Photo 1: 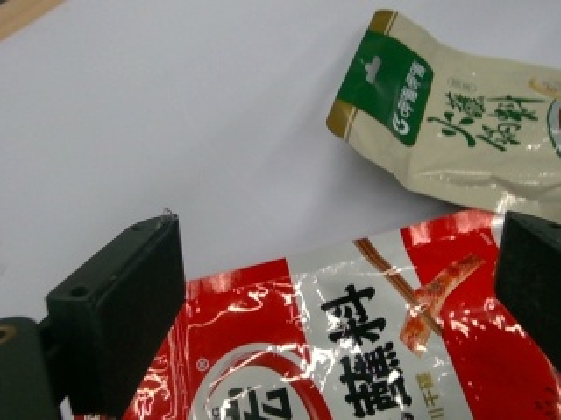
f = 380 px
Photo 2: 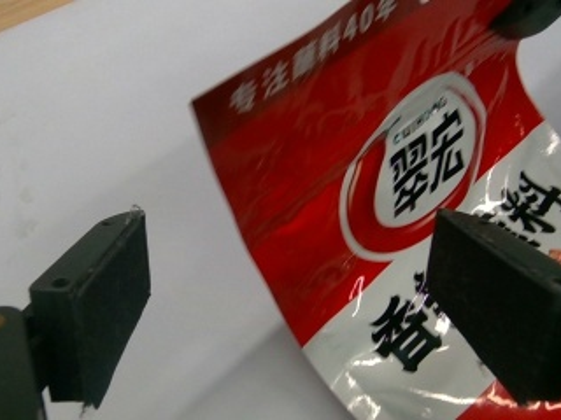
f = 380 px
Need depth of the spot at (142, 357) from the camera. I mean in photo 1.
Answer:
Depth: 8.0 cm.
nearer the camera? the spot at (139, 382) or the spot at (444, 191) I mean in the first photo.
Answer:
The nearer one is the spot at (139, 382).
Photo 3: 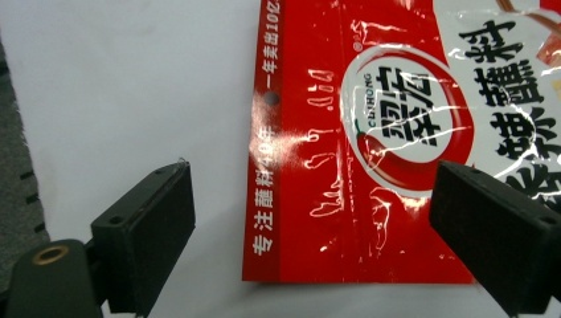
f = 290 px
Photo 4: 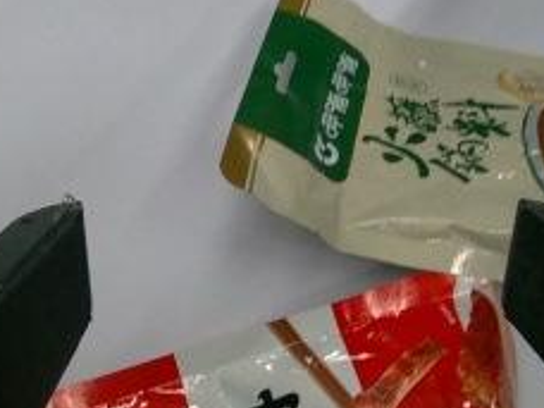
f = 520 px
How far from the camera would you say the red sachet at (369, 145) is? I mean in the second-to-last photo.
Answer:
It's about 13.4 cm away.
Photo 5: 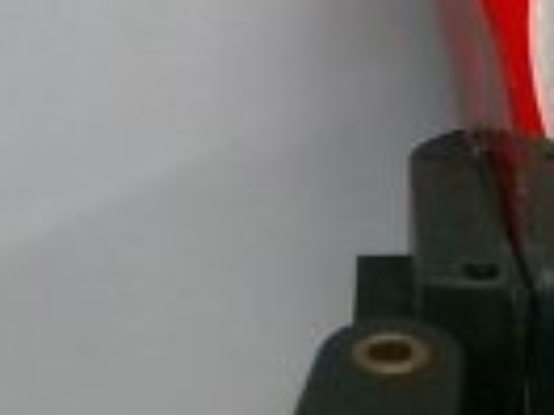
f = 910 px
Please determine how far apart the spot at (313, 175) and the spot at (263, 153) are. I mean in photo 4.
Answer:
2.1 cm or so.
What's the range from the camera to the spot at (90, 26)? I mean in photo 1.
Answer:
That's 30.7 cm.
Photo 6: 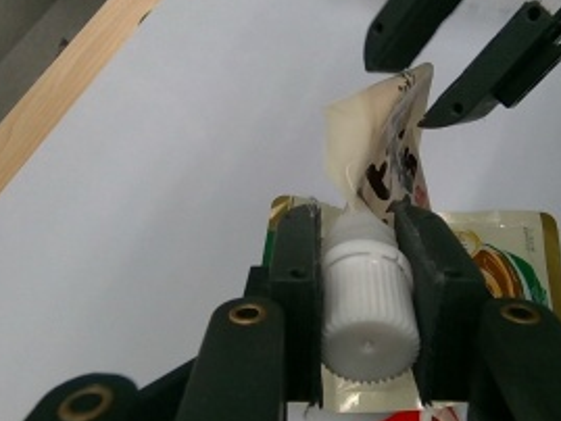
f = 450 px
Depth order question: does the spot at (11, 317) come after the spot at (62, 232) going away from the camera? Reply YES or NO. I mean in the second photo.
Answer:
NO
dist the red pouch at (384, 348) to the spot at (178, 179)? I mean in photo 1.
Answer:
Close to 15.0 cm.
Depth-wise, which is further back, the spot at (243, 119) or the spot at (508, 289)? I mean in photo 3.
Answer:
The spot at (243, 119) is more distant.
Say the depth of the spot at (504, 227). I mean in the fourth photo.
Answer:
It's about 18.5 cm away.
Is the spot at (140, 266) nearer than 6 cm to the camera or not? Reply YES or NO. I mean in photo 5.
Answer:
NO
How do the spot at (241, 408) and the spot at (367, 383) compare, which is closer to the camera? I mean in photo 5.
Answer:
Should be the spot at (367, 383).
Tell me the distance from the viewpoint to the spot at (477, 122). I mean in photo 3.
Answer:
It's roughly 13.6 cm from the lens.
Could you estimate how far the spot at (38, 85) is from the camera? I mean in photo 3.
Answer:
16.2 cm or so.
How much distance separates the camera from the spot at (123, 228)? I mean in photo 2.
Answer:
Estimated at 8.2 cm.
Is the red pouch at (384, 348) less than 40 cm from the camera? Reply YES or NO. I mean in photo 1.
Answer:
YES
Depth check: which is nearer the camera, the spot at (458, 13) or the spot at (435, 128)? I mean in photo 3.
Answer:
The spot at (435, 128) is the nearer one.
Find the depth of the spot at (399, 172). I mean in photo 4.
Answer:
The camera is 20.3 cm from the spot at (399, 172).
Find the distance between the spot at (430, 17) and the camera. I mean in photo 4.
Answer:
Estimated at 25.8 cm.
